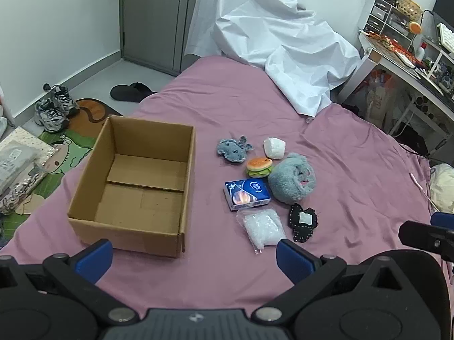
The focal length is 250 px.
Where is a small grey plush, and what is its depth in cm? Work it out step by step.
Location: (234, 150)
Edges: (221, 139), (246, 154)
Apparent span = sqrt((246 - 221)**2 + (154 - 139)**2) = 29 px
Physical span ~ 5.8 cm
Distance = focal length * physical span / apparent span = 250 * 5.8 / 29 = 50.0 cm
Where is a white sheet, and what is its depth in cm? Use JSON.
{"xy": [248, 17], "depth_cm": 73.3}
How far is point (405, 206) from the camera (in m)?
0.472
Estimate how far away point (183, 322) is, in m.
0.056
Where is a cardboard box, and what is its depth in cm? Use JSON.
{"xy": [131, 197], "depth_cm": 41.9}
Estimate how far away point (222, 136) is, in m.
0.521
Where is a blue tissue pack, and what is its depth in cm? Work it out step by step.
Location: (249, 192)
Edges: (225, 197), (267, 189)
Apparent span = sqrt((267 - 225)**2 + (197 - 189)**2) = 43 px
Physical span ~ 7.6 cm
Distance = focal length * physical span / apparent span = 250 * 7.6 / 43 = 44.2 cm
